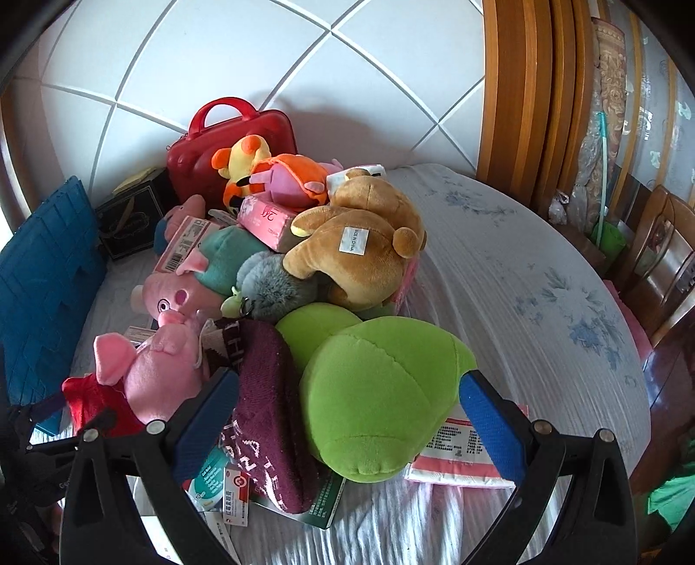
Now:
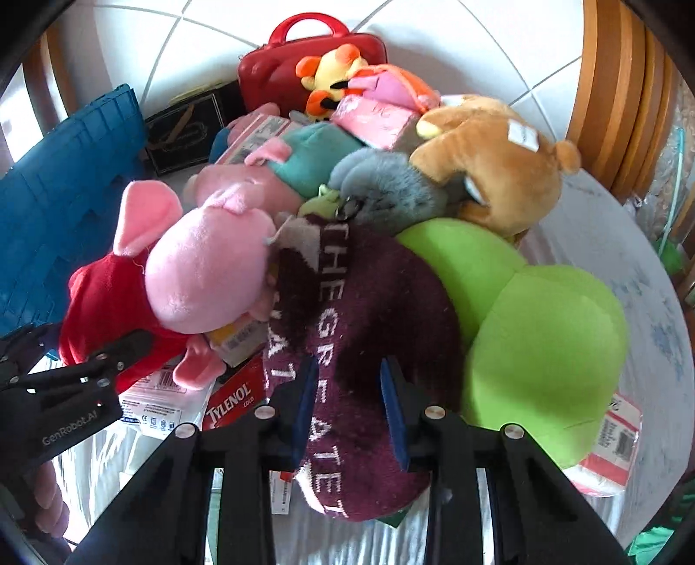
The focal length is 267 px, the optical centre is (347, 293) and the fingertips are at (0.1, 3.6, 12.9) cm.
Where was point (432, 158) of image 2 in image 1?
[294, 265]
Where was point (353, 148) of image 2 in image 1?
[251, 251]
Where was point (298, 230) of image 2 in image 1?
[209, 336]
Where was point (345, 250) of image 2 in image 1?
[240, 339]
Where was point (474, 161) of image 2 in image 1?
[322, 265]
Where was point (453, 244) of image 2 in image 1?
[311, 326]
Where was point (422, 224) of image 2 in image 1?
[296, 310]
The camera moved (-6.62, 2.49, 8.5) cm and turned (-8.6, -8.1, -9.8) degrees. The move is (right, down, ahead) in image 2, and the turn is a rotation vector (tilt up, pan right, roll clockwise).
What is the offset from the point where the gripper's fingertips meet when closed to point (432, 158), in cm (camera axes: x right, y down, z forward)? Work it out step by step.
Match in image 1: (294, 265)
Lens distortion: too large to triangulate
Depth ≈ 16.5 cm
Right of the camera ≈ 6.0 cm
Down from the camera ≈ -9.5 cm
From the fingertips = (right, down, depth) − fingertips = (6.0, -9.5, 16.5) − (0.1, 3.6, 12.9) = (5.9, -13.1, 3.6) cm
Between the fingers? no
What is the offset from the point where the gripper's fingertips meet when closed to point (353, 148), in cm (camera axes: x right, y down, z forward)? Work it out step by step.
Match in image 1: (251, 251)
Lens distortion: too large to triangulate
Depth ≈ 25.0 cm
Right of the camera ≈ 0.6 cm
Down from the camera ≈ -15.1 cm
From the fingertips = (right, down, depth) − fingertips = (0.6, -15.1, 25.0) − (0.1, 3.6, 12.9) = (0.5, -18.7, 12.1) cm
Between the fingers? no
